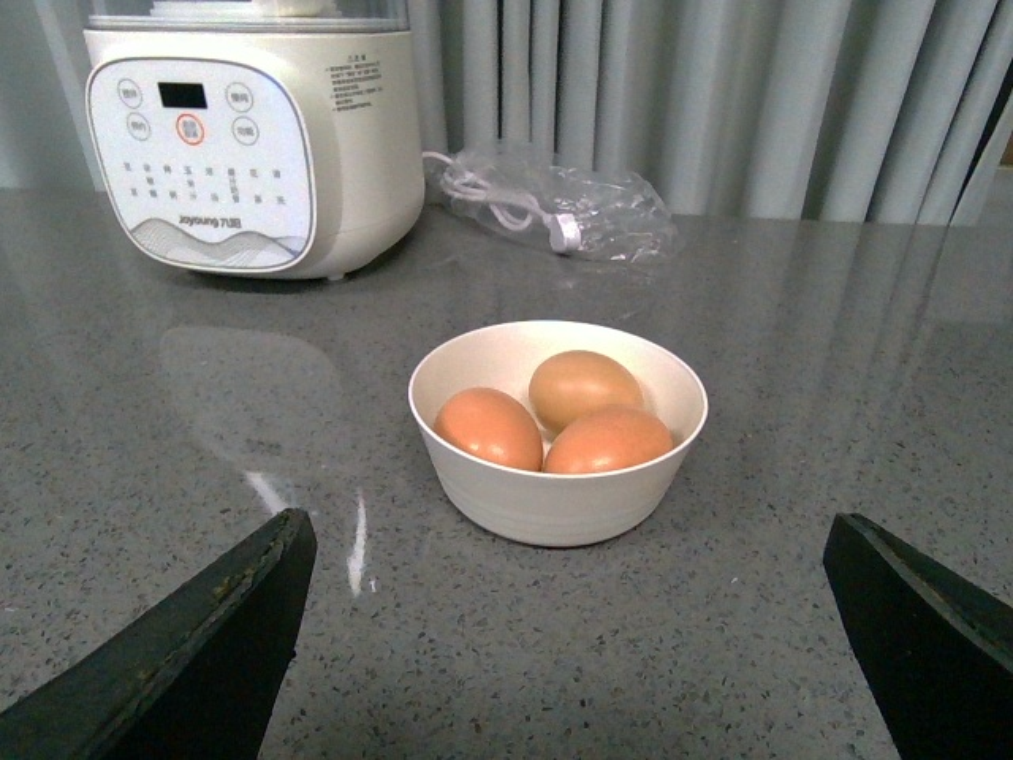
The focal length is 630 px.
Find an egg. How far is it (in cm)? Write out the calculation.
Pixel: (480, 420)
Edges: (442, 408), (541, 441)
Span in pixels = sqrt((541 - 442)^2 + (441 - 408)^2) = 104 px
Actual span ≈ 4.1 cm
Depth = focal length * actual span / span in pixels = 630 * 4.1 / 104 = 24.8 cm
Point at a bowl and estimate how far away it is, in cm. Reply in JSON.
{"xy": [529, 507], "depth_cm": 21.8}
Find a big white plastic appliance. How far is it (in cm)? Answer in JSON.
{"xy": [255, 122], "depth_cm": 37.2}
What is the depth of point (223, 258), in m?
0.42
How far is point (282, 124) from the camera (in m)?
0.37
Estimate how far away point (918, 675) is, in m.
0.08
